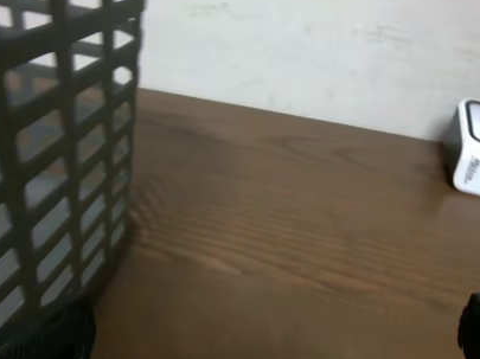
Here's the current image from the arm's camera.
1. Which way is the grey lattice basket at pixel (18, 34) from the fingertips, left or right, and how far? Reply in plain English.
The arm's lateral step to align the jaws with the grey lattice basket is 8.2 cm left.
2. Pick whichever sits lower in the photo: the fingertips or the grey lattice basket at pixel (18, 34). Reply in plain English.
The fingertips are lower in the photo.
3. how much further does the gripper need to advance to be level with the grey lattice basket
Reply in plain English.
The fingertips would draw level with the grey lattice basket after a forward move of 5.9 cm.
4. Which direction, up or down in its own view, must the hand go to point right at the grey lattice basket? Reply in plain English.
In the gripper's camera frame, the direction toward the grey lattice basket is up.
